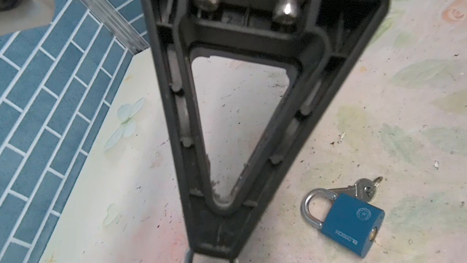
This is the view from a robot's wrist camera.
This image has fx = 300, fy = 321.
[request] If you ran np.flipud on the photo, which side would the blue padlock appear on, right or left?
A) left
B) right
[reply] B)
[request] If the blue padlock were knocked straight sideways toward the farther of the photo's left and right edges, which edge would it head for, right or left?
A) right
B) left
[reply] B)
